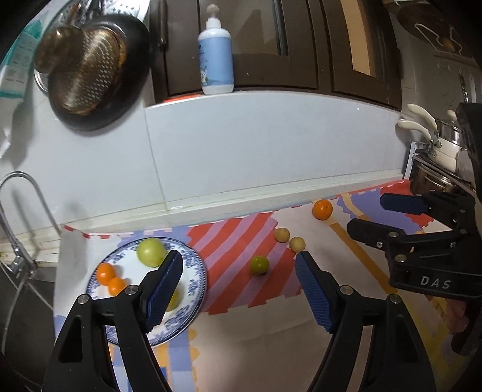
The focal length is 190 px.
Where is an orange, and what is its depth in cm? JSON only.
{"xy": [322, 211], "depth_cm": 34.5}
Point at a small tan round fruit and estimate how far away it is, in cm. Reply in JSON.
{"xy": [282, 234], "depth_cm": 30.8}
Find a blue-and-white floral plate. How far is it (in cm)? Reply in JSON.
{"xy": [193, 283], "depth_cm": 24.4}
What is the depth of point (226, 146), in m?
0.320
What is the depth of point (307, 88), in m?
0.348
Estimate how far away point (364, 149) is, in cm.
37.8
